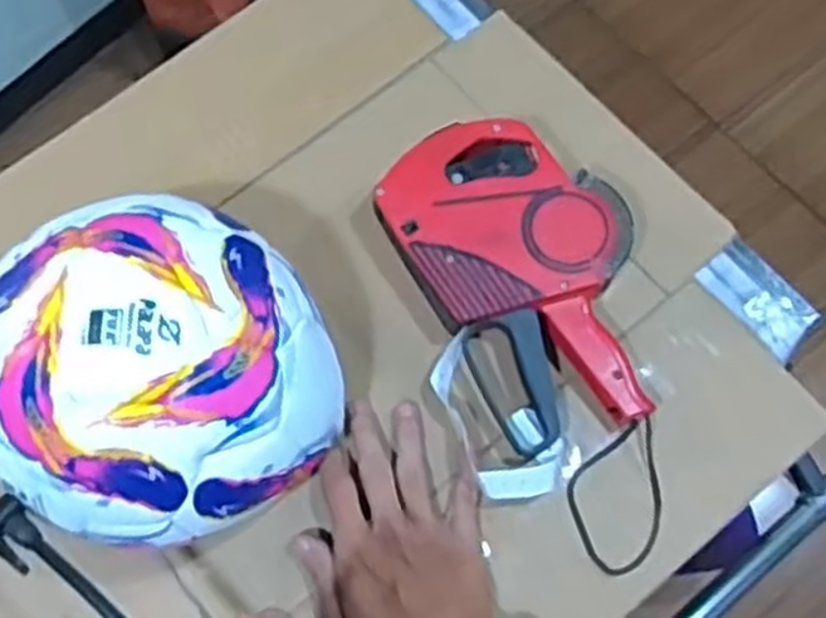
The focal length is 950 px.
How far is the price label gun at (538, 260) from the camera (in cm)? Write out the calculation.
Endpoints: (373, 191), (654, 405)
True size ≈ 23.3 cm
Size in pixels = √((654 - 373)² + (405 - 191)²) = 353 px
Distance from the camera = focal length × true size / size in pixels = 950 × 23.3 / 353 = 62.7 cm
